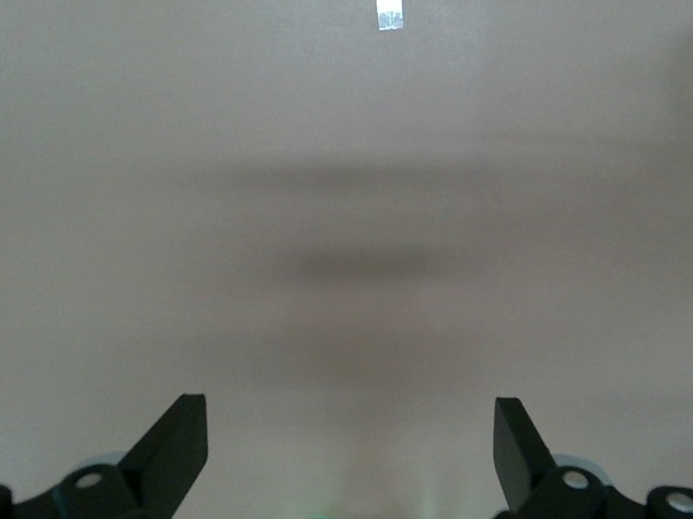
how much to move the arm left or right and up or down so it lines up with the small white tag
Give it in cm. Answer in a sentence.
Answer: Getting the TCP in line with the small white tag takes 1.7 cm to the right and 23.8 cm up.
